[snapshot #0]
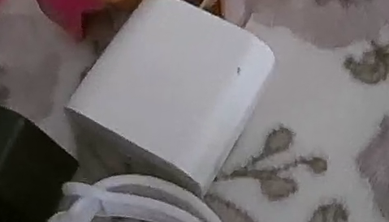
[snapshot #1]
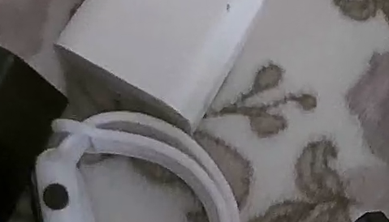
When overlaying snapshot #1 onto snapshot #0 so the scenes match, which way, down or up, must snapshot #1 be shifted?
down
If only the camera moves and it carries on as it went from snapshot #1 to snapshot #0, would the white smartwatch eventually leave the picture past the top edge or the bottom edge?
the bottom edge
